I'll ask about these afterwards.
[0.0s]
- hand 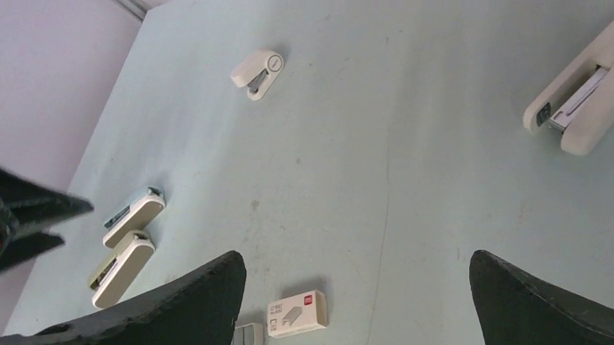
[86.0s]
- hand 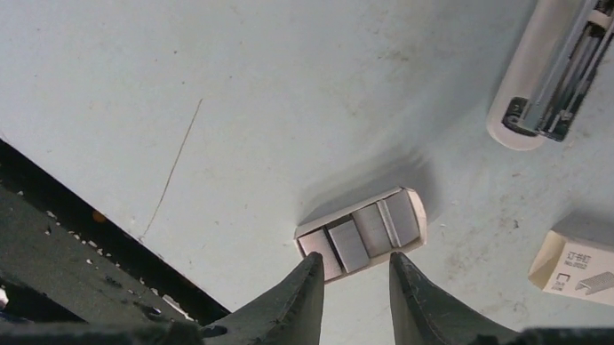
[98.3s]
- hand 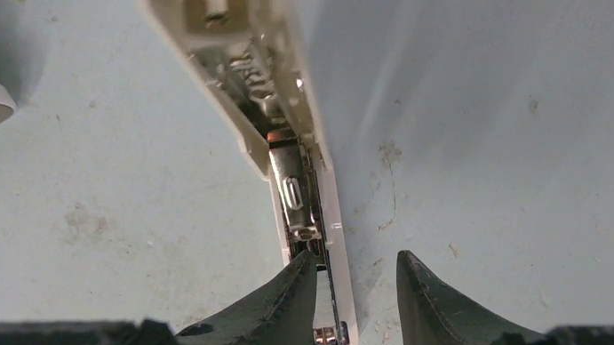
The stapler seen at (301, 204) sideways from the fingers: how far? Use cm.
left 2.0 cm
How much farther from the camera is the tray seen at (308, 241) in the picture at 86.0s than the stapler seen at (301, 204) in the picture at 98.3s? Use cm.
3.3 cm
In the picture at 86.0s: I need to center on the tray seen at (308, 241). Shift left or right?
left
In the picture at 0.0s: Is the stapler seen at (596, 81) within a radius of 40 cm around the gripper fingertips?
yes
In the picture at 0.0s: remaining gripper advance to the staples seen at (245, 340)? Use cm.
5.5 cm
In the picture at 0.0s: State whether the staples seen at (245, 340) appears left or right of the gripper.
left
